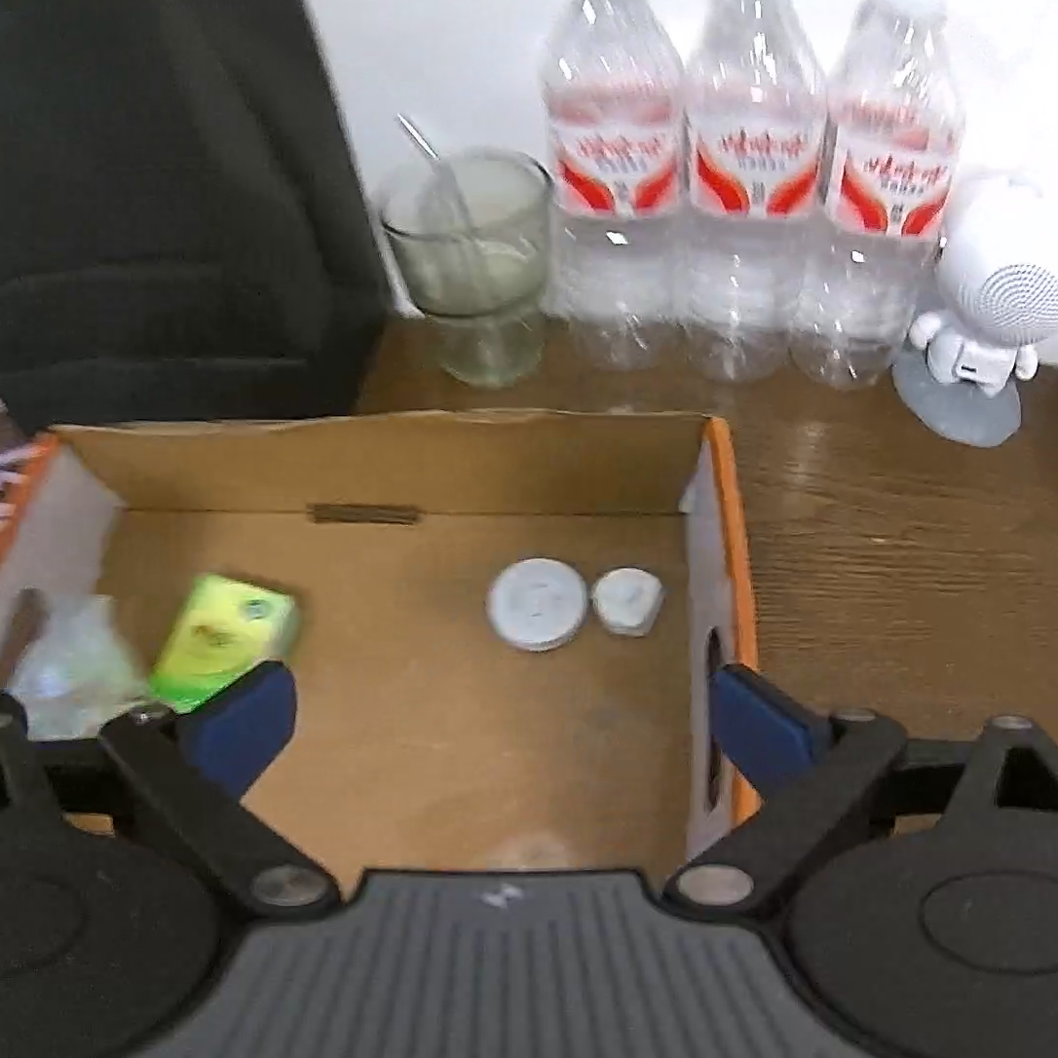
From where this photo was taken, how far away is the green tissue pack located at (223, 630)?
30.0 cm
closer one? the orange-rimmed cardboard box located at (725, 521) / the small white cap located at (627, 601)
The orange-rimmed cardboard box
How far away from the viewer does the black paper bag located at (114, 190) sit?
27.0 cm
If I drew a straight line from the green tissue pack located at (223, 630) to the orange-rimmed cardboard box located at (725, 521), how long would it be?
21.5 cm
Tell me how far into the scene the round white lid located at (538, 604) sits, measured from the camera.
30.0 cm
